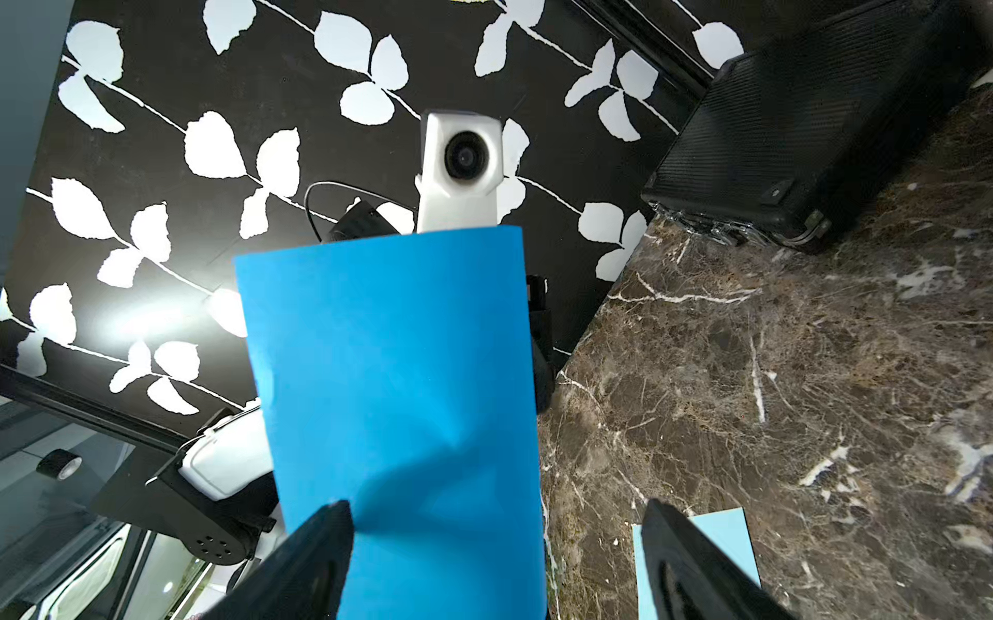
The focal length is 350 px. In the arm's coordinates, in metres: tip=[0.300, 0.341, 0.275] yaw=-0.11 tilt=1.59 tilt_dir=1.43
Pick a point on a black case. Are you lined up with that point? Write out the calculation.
Black case: pixel (808, 119)
Going straight down, the gripper lands at: (526, 532)
Gap right in the image ≈ 0.250 m
Gap up in the image ≈ 0.304 m
Image right, in the arm's axes = (cos(yaw), sin(yaw)) = (cos(-0.11), sin(-0.11)) = (0.994, -0.110)
Image up, in the arm's axes = (-sin(yaw), cos(yaw)) = (0.110, 0.994)
Move = gap right * image right + gap up * image up = 0.250 * (0.994, -0.110) + 0.304 * (0.110, 0.994) = (0.282, 0.275) m
Goal = tip + move = (0.300, 0.341) + (0.282, 0.275) = (0.582, 0.616) m
Length of the move = sqrt(0.282^2 + 0.275^2) = 0.394 m
Lined up (within 0.02 m)? 0.394 >= 0.02, so no
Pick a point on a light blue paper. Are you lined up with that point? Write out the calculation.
Light blue paper: pixel (725, 528)
Going straight down, the gripper lands at: (526, 532)
Gap right in the image ≈ -0.052 m (measured parallel to the ground, though from here the point appears right of the landing spot)
Gap up in the image ≈ 0.136 m
Image right, in the arm's axes = (cos(yaw), sin(yaw)) = (cos(-0.11), sin(-0.11)) = (0.994, -0.110)
Image up, in the arm's axes = (-sin(yaw), cos(yaw)) = (0.110, 0.994)
Move = gap right * image right + gap up * image up = -0.052 * (0.994, -0.110) + 0.136 * (0.110, 0.994) = (-0.037, 0.141) m
Goal = tip + move = (0.300, 0.341) + (-0.037, 0.141) = (0.263, 0.482) m
Length of the move = sqrt((-0.037)^2 + 0.141^2) = 0.146 m
Lined up (within 0.02 m)? 0.146 >= 0.02, so no
